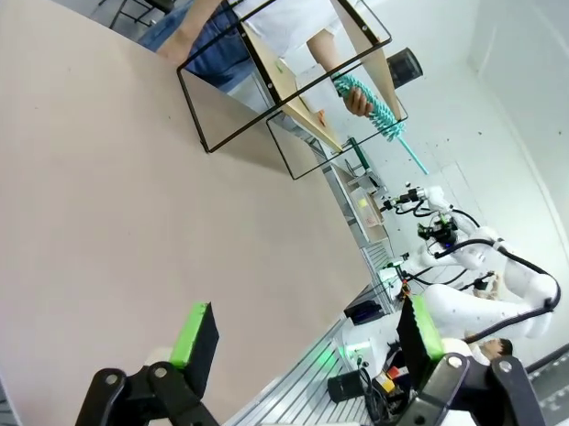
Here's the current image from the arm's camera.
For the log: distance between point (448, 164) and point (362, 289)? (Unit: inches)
121.1 inches
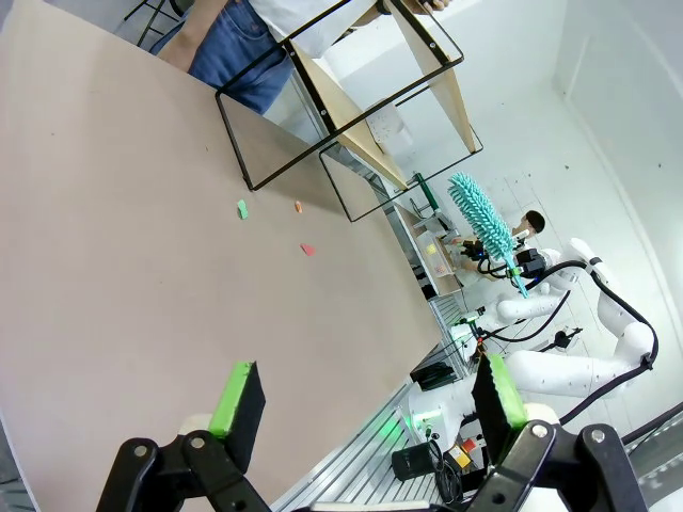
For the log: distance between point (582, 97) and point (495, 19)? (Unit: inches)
56.4 inches
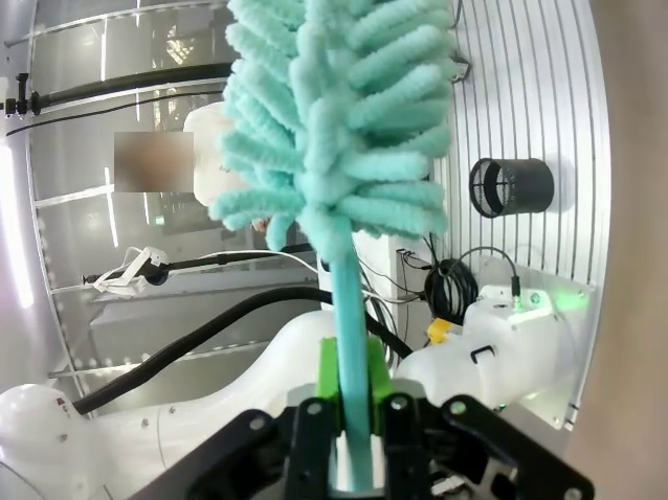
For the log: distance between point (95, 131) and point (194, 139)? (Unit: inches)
48.0 inches
